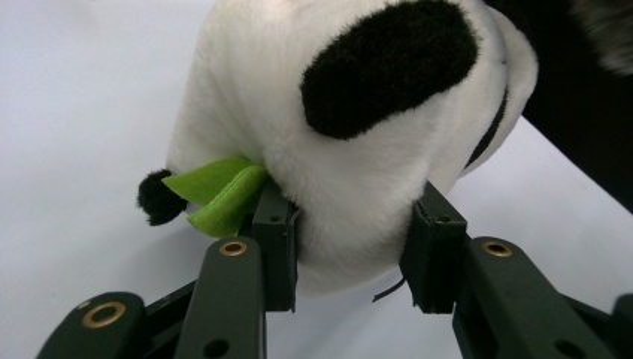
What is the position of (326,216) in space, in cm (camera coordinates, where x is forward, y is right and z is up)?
(8.5, 0.3, -1.0)

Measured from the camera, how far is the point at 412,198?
86 mm

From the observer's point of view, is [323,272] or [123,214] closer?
[323,272]

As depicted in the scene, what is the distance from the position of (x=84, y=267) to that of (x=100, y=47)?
0.161 metres

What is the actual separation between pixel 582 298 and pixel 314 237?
0.321 meters

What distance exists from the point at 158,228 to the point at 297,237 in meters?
0.113

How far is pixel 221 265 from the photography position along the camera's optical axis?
64 mm

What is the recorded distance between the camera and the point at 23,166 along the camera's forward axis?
16.1 centimetres

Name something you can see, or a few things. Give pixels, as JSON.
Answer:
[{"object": "green felt leaf", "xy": [217, 196]}]

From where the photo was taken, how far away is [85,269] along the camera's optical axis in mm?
147

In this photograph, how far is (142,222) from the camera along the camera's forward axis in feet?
0.555

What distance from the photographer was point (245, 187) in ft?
0.309

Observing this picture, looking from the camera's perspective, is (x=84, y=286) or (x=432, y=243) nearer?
(x=432, y=243)

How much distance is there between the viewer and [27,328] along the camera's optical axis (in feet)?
0.419

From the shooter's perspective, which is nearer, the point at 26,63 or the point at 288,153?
the point at 288,153

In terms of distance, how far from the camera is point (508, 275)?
0.061 metres

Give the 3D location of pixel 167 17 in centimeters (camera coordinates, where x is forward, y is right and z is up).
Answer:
(27.6, -12.6, 13.9)

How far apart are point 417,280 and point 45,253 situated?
16.0 centimetres
